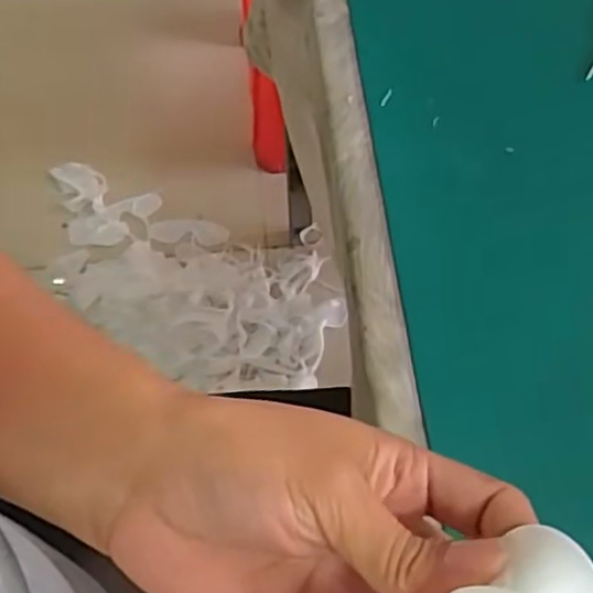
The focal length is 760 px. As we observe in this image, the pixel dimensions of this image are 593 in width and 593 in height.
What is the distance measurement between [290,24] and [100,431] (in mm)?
631

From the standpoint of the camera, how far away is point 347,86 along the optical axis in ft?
1.532

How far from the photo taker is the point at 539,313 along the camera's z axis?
528 millimetres

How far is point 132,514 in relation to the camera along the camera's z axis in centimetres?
22.1

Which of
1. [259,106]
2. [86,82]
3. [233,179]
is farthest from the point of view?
[86,82]

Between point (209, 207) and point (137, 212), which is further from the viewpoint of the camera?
point (209, 207)

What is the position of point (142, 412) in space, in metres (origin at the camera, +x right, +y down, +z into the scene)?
(-0.046, 0.035, 0.228)

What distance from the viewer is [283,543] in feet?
0.688

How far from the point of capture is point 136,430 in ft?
0.736

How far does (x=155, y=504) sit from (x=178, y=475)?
11mm

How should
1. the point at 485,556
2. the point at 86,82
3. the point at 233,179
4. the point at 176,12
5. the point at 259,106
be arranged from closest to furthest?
the point at 485,556 < the point at 259,106 < the point at 233,179 < the point at 176,12 < the point at 86,82

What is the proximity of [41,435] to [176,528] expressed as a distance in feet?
0.193

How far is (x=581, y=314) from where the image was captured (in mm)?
529

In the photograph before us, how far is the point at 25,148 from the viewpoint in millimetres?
1957

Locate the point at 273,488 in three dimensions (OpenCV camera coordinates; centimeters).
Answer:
(-0.6, 5.2, 20.7)

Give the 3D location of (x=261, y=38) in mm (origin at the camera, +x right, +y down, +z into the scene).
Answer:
(-43, -319, 938)

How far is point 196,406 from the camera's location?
227mm

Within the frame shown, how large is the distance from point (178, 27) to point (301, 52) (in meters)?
0.985

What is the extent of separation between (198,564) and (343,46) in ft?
1.180

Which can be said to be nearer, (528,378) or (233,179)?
(528,378)

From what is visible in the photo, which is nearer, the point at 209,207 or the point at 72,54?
the point at 209,207

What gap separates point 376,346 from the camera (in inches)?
15.17

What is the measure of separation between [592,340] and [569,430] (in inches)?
2.77
